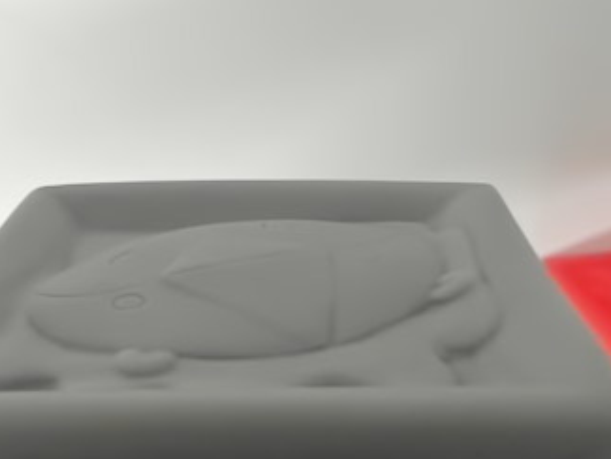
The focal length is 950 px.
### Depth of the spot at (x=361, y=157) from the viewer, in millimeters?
About 227 millimeters

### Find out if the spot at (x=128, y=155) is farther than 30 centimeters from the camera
No

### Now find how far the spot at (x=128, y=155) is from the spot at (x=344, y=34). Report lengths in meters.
About 0.058 meters

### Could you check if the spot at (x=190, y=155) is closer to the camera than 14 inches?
Yes

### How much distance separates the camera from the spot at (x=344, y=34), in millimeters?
About 219 millimeters

